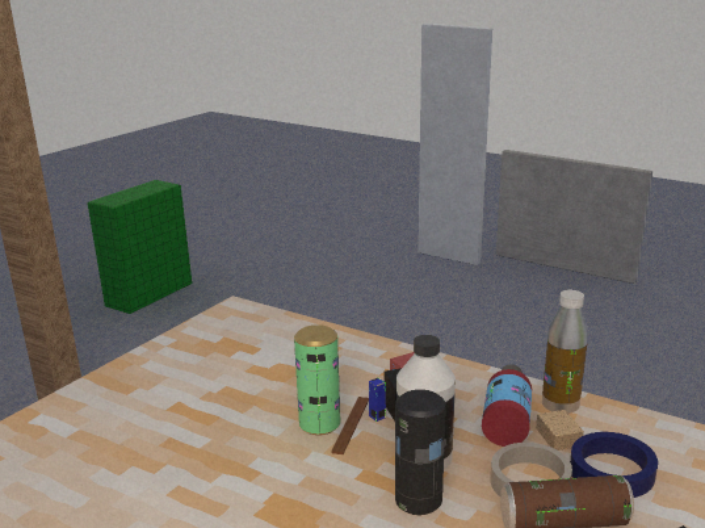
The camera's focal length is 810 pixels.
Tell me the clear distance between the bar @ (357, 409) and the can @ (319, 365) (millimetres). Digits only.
5
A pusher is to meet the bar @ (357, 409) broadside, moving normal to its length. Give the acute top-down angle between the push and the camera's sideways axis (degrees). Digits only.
16
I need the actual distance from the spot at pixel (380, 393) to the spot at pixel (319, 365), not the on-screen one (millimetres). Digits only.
101
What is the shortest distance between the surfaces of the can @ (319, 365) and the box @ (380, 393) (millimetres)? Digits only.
39
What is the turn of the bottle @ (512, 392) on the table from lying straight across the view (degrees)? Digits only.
77
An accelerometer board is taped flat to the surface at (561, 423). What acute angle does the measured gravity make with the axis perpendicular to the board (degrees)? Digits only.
0
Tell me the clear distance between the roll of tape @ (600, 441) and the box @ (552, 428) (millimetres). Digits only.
8
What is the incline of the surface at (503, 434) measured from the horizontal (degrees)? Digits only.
90
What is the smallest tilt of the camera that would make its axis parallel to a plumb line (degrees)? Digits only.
68
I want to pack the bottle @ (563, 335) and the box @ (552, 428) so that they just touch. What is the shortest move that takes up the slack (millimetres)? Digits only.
25
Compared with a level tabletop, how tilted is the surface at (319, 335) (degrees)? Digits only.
2
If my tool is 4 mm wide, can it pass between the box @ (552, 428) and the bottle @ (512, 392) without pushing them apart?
yep
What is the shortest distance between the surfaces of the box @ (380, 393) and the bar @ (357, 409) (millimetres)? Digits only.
10
